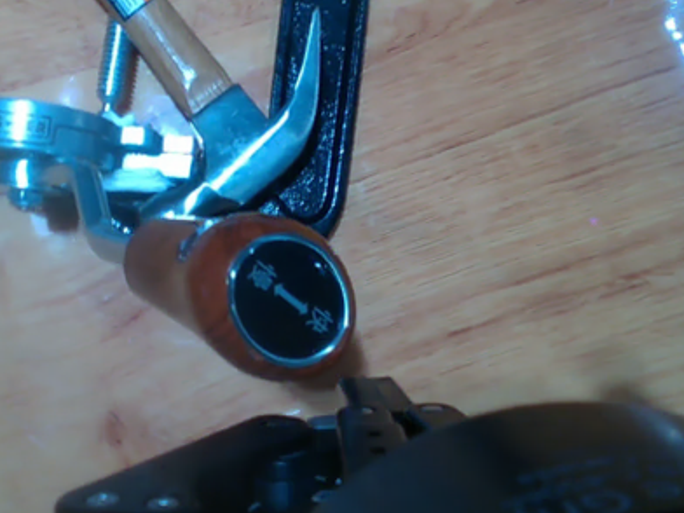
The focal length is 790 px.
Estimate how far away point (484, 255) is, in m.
0.420
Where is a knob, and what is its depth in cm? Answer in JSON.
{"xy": [248, 292], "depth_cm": 19.7}
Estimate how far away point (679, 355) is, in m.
0.414
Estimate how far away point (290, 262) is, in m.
0.202
